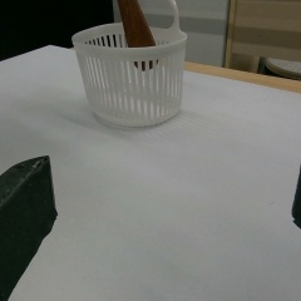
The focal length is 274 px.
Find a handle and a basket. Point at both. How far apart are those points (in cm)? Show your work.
Handle: at (134, 24), depth ≈ 30.9 cm
Basket: at (130, 75), depth ≈ 28.5 cm
Difference across the image ≈ 6.5 cm
Depth difference = 30.9 − 28.5 = 2.4 cm
Total distance = √(difference across the image² + depth difference²) = √(6.5² + 2.4²) = 6.9 cm
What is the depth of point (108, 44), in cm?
38.1
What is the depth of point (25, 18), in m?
0.906
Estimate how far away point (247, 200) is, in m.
0.224
